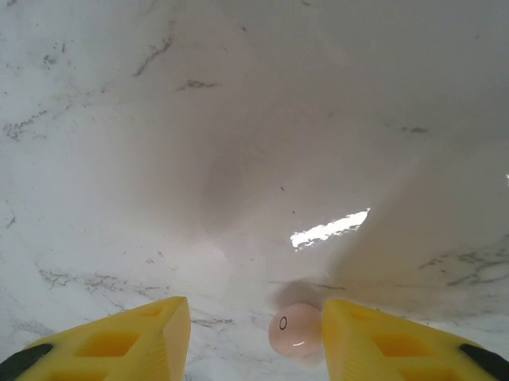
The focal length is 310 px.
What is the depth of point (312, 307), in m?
0.103
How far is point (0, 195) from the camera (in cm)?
14.8
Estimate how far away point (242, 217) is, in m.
0.096
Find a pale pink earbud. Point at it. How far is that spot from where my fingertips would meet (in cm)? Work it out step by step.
Where the fingertips would meet: pixel (255, 311), depth ≈ 9.3 cm
Pale pink earbud: pixel (296, 327), depth ≈ 9.9 cm
Ahead = object depth − fingertip depth = 9.9 − 9.3 = 0.6 cm
Right of the fingertips ≈ 1.3 cm
Down from the fingertips ≈ 0.7 cm
Distance = √(ahead² + right² + down²) = √(0.6² + 1.3² + 0.7²) = 1.6 cm
